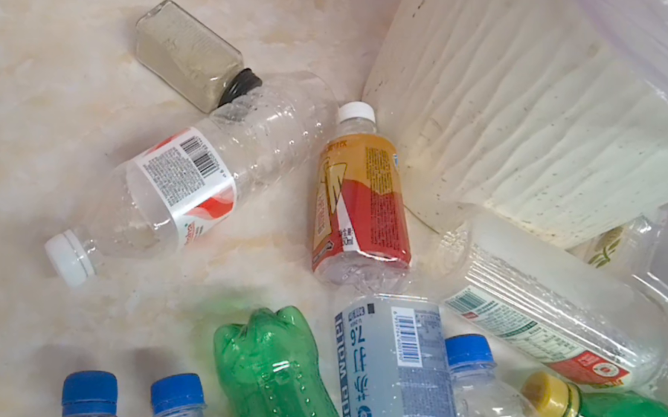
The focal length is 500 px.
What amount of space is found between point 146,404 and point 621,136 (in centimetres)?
29.4

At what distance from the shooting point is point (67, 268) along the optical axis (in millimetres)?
268

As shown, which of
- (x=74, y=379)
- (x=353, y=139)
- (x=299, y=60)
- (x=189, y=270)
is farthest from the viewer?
(x=299, y=60)

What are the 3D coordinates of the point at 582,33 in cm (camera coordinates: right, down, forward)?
(10.9, -7.5, 26.4)

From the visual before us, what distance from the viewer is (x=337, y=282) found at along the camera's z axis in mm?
353

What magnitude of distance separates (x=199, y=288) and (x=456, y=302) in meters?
0.168

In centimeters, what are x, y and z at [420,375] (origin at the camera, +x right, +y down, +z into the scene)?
(4.5, 8.8, 30.0)

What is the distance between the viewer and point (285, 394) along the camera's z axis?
0.270 m

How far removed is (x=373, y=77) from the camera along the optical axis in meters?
0.432

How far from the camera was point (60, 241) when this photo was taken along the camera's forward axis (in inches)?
10.61

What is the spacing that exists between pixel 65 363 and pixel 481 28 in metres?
0.306

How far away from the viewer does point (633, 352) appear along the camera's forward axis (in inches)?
14.37

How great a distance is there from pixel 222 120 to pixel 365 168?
0.338 ft

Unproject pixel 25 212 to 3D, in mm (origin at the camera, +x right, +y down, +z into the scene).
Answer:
(-215, 3, 310)

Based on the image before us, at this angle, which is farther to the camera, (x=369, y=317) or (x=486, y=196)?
(x=486, y=196)

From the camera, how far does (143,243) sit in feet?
0.977

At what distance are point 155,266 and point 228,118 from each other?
109 millimetres

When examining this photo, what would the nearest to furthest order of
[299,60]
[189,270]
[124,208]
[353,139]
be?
[124,208] → [189,270] → [353,139] → [299,60]

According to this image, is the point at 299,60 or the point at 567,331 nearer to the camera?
the point at 567,331

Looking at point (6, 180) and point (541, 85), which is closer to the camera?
point (541, 85)

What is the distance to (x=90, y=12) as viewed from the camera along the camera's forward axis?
406 millimetres

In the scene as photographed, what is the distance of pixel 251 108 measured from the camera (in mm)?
346

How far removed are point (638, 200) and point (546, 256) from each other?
5.8 cm
